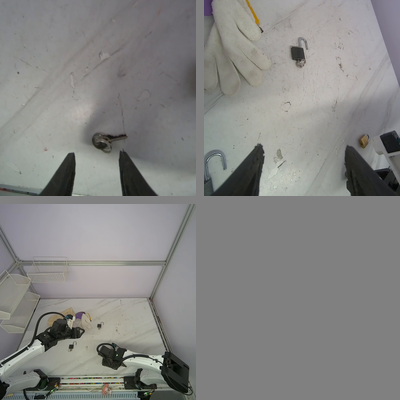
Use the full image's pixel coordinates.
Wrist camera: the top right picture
Work out where to send the fingers, relative to themselves, to reach the white glove seen at x=230, y=49. Use centimetres. No need to be exact. Left: 13 centimeters; up: 4 centimeters; forward: 16 centimeters
